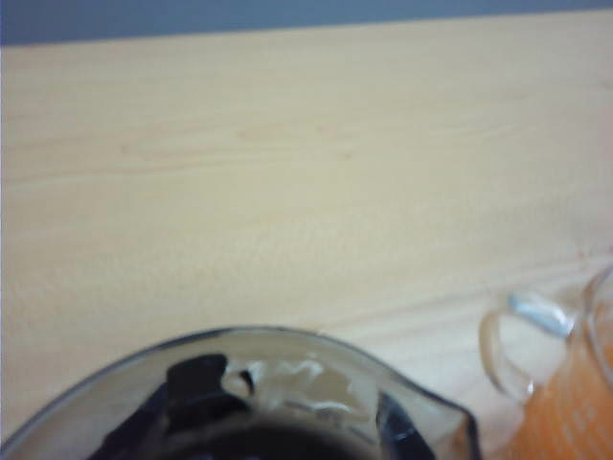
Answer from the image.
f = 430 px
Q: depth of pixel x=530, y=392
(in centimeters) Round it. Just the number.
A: 14
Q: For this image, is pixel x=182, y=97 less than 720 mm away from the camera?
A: yes
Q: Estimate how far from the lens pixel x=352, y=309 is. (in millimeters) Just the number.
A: 167
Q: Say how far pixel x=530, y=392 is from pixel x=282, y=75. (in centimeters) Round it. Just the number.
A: 28
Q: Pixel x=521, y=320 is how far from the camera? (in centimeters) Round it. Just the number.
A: 17
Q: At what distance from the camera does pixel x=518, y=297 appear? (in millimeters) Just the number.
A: 175
